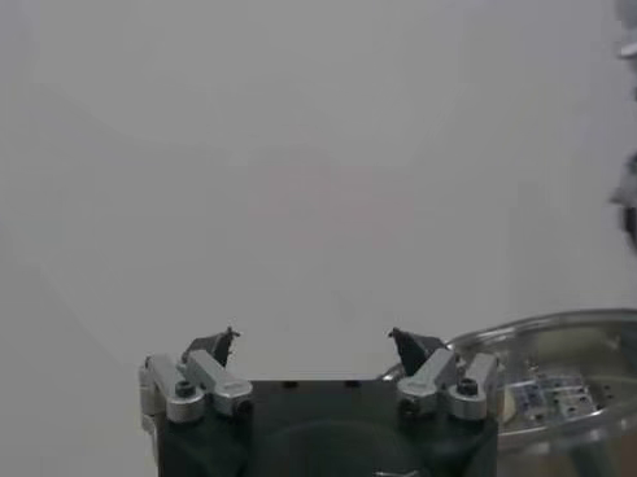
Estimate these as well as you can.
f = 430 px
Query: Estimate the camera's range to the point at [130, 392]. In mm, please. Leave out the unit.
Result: 623
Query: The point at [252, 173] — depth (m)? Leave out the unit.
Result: 0.661
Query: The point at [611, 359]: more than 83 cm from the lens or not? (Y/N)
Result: N
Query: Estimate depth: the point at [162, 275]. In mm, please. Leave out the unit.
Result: 635
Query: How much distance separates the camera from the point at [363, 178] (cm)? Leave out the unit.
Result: 68.8
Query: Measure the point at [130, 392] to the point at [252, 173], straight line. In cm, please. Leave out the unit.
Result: 38.1
